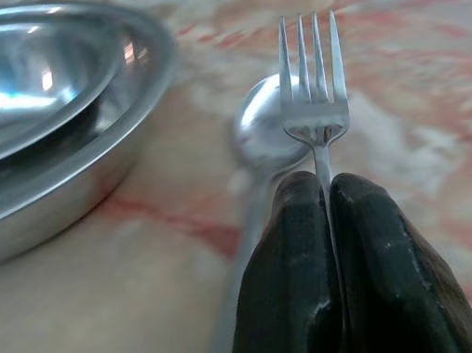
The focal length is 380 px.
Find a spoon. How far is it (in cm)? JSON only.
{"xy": [261, 141], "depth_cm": 16.9}
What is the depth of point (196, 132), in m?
0.188
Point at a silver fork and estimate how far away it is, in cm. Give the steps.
Position in the image: (316, 120)
Opposite edges: (281, 114), (348, 108)
Size in the image = sqrt((348 - 281)**2 + (114 - 108)**2) = 67 px
Real size ~ 2.4 cm
Depth = focal length * real size / size in the image = 380 * 2.4 / 67 = 13.6 cm
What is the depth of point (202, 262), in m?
0.134
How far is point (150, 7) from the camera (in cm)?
31.9
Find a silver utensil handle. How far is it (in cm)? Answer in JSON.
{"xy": [246, 247], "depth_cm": 13.8}
